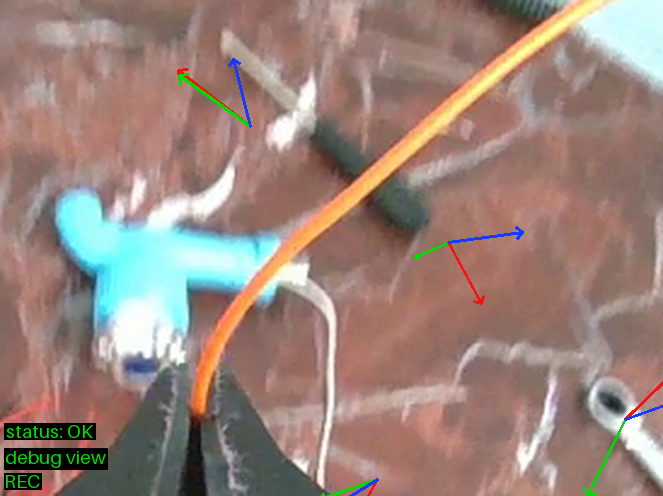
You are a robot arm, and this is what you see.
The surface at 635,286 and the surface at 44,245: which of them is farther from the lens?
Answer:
The surface at 635,286.
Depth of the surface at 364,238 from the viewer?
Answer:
453 mm.
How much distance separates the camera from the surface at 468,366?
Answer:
432 mm.
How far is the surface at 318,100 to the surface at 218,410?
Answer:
383 mm.
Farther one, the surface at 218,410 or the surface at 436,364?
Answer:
The surface at 436,364.
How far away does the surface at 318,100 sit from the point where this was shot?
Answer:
492 mm.
